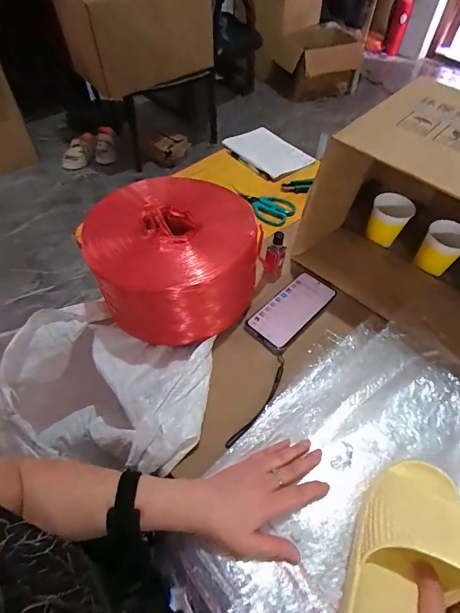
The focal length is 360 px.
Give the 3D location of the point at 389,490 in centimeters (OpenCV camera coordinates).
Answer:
(18.6, 21.5, 42.5)

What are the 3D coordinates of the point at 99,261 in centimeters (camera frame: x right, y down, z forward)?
(-18.2, -6.3, 50.9)

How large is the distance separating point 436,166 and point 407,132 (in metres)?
0.082

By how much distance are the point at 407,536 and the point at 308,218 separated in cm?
45.5

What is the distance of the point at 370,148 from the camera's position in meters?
0.488

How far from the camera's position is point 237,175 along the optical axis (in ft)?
2.848

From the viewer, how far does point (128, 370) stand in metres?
0.543

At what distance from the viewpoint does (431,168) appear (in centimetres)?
45.7

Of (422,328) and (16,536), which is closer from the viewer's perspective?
(16,536)

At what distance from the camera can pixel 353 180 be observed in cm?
58.2

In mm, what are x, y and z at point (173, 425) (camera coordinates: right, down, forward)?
(-73, 156, 474)

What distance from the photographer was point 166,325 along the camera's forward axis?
52.4 cm

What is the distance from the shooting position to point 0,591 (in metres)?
0.215

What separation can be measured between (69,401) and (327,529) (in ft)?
1.630

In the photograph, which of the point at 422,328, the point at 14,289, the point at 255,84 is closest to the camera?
the point at 422,328

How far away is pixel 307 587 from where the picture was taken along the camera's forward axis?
1.296ft

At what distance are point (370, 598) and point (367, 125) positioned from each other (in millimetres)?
570

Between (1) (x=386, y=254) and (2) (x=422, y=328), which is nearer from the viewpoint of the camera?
(2) (x=422, y=328)

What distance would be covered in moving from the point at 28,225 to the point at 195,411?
5.247 feet

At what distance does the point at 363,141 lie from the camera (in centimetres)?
48.9

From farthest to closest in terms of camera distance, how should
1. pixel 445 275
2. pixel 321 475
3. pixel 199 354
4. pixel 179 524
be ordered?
pixel 445 275
pixel 199 354
pixel 321 475
pixel 179 524

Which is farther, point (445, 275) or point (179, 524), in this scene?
point (445, 275)

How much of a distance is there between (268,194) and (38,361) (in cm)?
59.0
